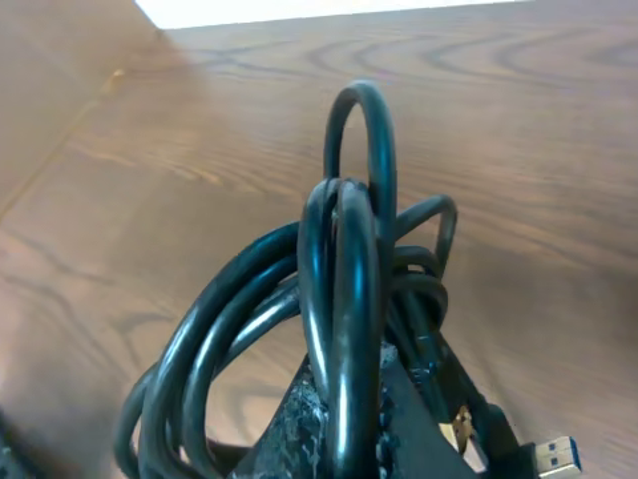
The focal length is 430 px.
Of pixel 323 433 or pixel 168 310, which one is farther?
pixel 168 310

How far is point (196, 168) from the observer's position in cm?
64.8

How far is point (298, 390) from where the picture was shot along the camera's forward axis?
0.08 m

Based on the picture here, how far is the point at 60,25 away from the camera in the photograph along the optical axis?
2.804 feet

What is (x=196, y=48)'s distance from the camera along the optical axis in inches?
33.73

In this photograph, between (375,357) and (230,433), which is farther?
(230,433)

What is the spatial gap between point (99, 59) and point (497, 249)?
3.001 ft

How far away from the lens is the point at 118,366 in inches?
20.32

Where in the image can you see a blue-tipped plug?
[558,457]

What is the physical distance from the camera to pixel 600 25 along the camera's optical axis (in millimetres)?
454

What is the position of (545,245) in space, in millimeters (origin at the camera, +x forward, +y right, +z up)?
(363, 197, -5)

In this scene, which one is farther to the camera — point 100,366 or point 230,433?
point 100,366

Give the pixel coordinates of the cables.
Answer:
(344, 253)

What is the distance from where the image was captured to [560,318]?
1.081 ft

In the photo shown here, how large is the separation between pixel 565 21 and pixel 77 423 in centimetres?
72.3

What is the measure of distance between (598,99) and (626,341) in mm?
246

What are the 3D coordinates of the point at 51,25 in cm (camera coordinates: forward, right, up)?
(84.4, -51.2, 40.9)

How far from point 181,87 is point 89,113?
25.5 cm

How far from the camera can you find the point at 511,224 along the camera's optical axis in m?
0.39
